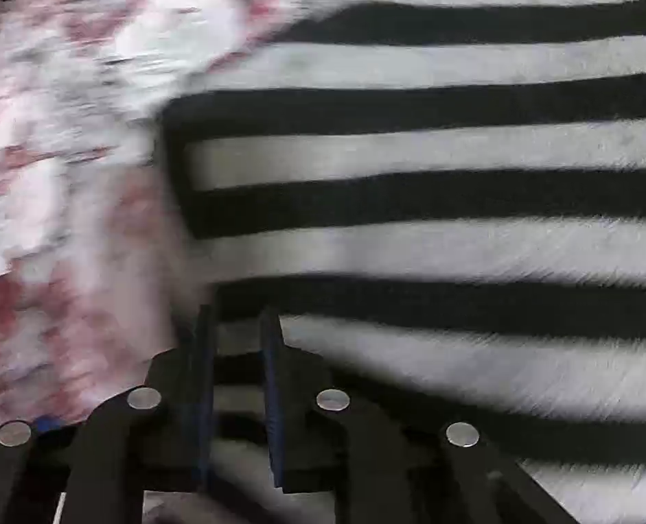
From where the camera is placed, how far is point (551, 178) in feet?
0.418

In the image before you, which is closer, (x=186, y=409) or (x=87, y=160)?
(x=186, y=409)

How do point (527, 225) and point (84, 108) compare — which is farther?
point (84, 108)

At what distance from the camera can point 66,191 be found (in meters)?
0.235

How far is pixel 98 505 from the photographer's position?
4.8 cm

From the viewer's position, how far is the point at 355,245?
13.2 centimetres

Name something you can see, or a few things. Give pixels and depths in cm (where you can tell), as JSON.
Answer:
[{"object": "pink-and-grey floral cloth", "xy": [44, 225], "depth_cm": 23.9}, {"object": "black-and-white striped knitted garment", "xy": [475, 184]}]

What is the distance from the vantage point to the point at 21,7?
25.5 centimetres

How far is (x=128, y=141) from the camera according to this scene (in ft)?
0.729

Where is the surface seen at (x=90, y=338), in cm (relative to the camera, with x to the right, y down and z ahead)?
(-13.3, 4.8, 21.8)

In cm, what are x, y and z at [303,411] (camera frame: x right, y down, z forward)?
(-0.3, 2.9, 7.9)

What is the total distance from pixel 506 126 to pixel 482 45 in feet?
0.118

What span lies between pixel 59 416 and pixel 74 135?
0.189m

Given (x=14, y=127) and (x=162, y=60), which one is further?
(x=14, y=127)

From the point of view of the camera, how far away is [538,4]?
0.428 feet

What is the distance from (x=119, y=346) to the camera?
20.8cm

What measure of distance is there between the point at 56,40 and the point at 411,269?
296 mm

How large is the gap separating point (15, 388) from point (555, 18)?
1.250 ft
